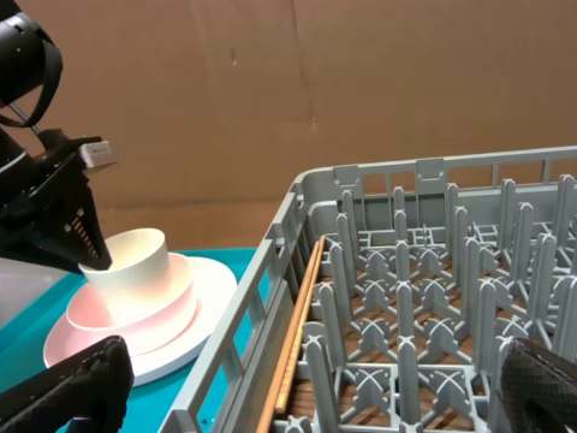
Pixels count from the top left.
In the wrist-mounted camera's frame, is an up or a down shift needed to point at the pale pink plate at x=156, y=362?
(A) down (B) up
(A) down
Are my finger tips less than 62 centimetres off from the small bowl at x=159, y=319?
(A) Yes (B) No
(A) Yes
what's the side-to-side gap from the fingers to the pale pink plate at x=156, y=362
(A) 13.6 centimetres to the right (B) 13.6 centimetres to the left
(B) 13.6 centimetres to the left
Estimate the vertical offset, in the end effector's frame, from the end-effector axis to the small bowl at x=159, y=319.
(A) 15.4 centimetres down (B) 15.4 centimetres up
(A) 15.4 centimetres down
